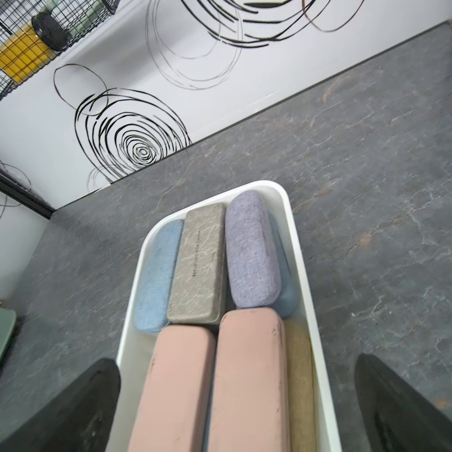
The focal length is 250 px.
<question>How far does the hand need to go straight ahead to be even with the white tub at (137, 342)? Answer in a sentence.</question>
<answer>The remaining forward travel before the fingers are even with the white tub is 6.9 in.</answer>
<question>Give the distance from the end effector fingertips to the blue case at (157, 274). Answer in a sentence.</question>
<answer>The gap from the gripper tips to the blue case at (157, 274) is around 11.1 in.</answer>
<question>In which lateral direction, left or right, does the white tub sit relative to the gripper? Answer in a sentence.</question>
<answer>Relative to my fingers, the white tub is on my left.</answer>
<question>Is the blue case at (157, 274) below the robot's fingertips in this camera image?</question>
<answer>No.</answer>
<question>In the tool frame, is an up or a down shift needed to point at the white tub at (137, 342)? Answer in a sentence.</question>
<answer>To aim directly at the white tub at (137, 342), the end effector must shift, in its own frame, down.</answer>
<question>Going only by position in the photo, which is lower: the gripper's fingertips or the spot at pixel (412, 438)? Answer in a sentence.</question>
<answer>In the photo, the spot at pixel (412, 438) appears lower than the gripper's fingertips.</answer>
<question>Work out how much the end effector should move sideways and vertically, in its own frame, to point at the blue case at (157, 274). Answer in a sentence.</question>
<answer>The alignment correction needed for the blue case at (157, 274) in the gripper frame is 4.5 in to the left and 5.0 in down.</answer>
